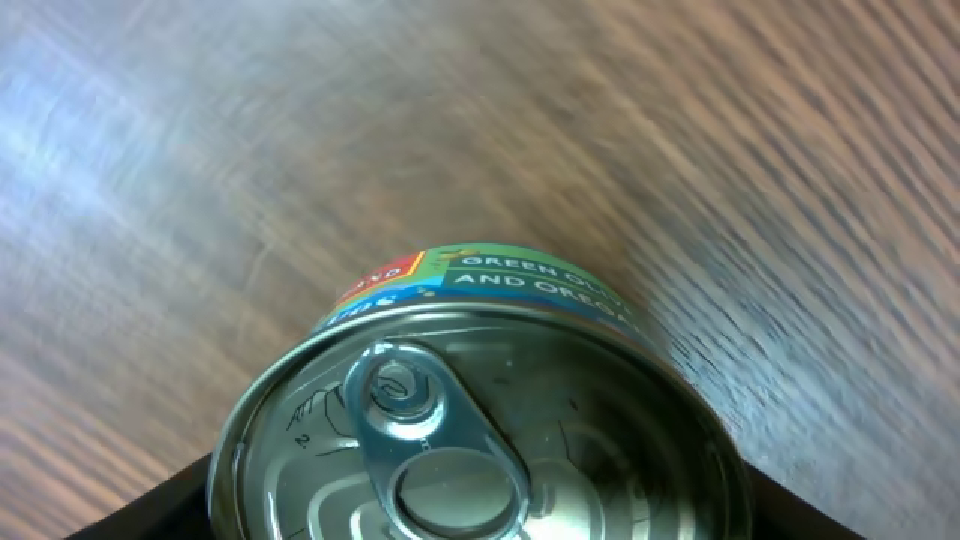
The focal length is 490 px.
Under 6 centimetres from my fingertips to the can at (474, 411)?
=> yes
